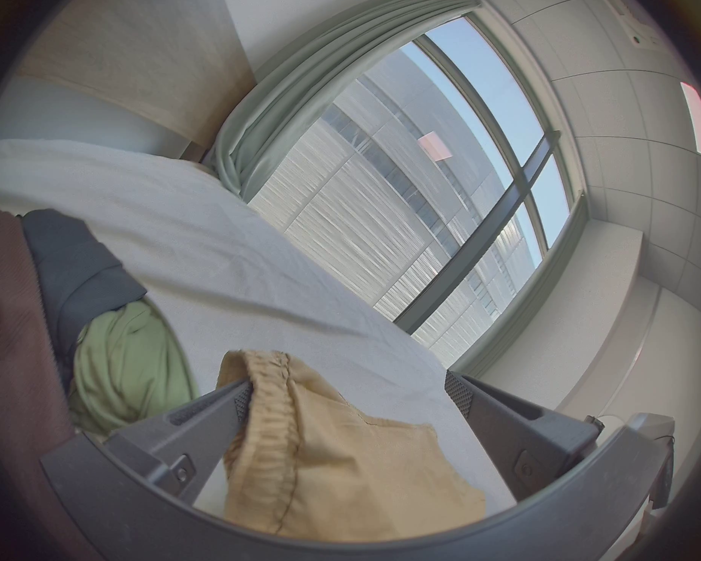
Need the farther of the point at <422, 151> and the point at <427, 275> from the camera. the point at <427, 275>
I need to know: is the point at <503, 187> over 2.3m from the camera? no
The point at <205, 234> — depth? around 0.35m
